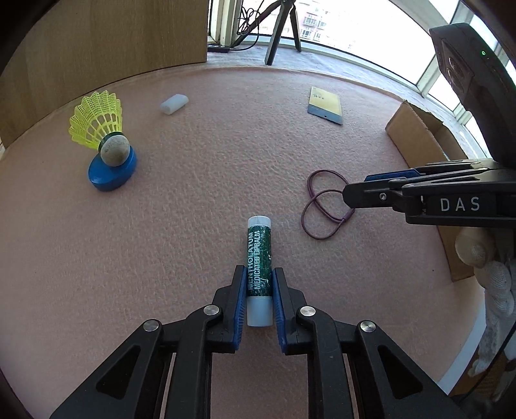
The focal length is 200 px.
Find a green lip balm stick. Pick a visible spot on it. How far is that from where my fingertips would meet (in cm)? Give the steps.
Where the fingertips would meet: at (258, 271), depth ≈ 13.1 cm
Green lip balm stick: at (258, 224), depth ≈ 13.0 cm
Ahead = object depth - fingertip depth = 13.0 - 13.1 = -0.1 cm
Right of the fingertips ≈ 0.0 cm
Down from the fingertips ≈ -3.2 cm
Total distance = sqrt(ahead^2 + right^2 + down^2) = sqrt((-0.1)^2 + 0.0^2 + (-3.2)^2) = 3.2 cm
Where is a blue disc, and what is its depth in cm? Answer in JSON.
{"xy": [106, 178], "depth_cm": 12.7}
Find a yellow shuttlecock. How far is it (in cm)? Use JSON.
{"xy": [110, 143], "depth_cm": 11.1}
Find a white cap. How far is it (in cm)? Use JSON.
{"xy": [258, 306], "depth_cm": 10.8}
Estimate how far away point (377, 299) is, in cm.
13.4
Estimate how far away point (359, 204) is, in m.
0.134
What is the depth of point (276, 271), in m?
0.117
